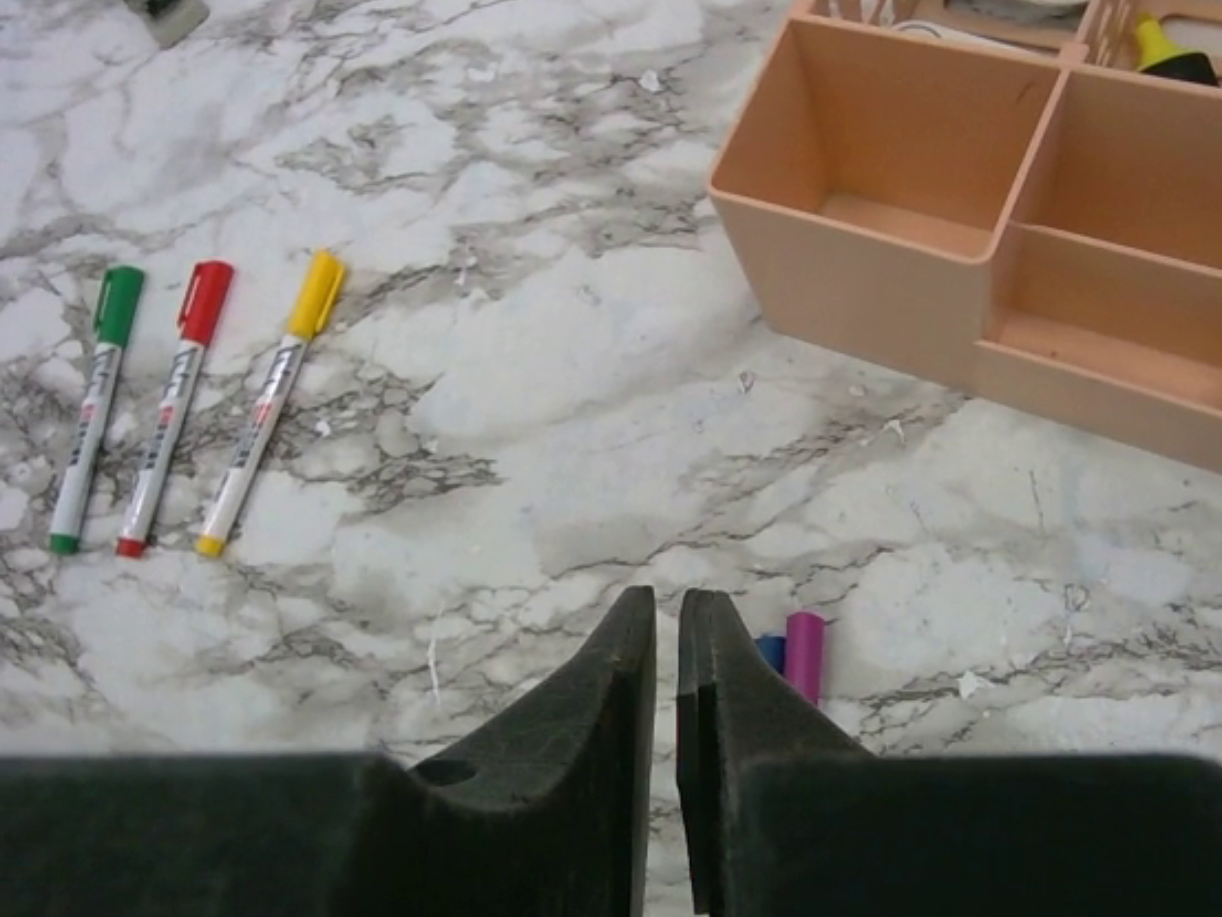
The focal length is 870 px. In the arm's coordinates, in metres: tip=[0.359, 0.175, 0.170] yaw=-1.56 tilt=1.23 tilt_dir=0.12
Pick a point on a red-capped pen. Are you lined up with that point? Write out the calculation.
Red-capped pen: at (208, 286)
Where the gripper would land if lowered straight down: (813, 699)
Error right in the picture ≈ -0.268 m
Error up in the picture ≈ 0.194 m
Picture right, in the arm's axes = (cos(yaw), sin(yaw)) = (cos(-1.56), sin(-1.56)) = (0.011, -1.000)
Picture up, in the arm's axes = (-sin(yaw), cos(yaw)) = (1.000, 0.011)
Move = error right · picture right + error up · picture up = -0.268 · (0.011, -1.000) + 0.194 · (1.000, 0.011) = (0.191, 0.270) m
New position = tip + move = (0.359, 0.175) + (0.191, 0.270) = (0.550, 0.445) m
Length of the move = √(0.191² + 0.270²) = 0.331 m
Lined up (within 0.02 m)? 0.331 ≥ 0.02, so no
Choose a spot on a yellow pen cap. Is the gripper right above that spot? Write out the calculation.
Yellow pen cap: at (325, 272)
Where the gripper would land if lowered straight down: (813, 699)
Error right in the picture ≈ -0.205 m
Error up in the picture ≈ 0.190 m
Picture right, in the arm's axes = (cos(yaw), sin(yaw)) = (cos(-1.56), sin(-1.56)) = (0.011, -1.000)
Picture up, in the arm's axes = (-sin(yaw), cos(yaw)) = (1.000, 0.011)
Move = error right · picture right + error up · picture up = -0.205 · (0.011, -1.000) + 0.190 · (1.000, 0.011) = (0.188, 0.207) m
New position = tip + move = (0.359, 0.175) + (0.188, 0.207) = (0.547, 0.382) m
Length of the move = √(0.188² + 0.207²) = 0.280 m
Lined up (within 0.02 m)? 0.280 ≥ 0.02, so no
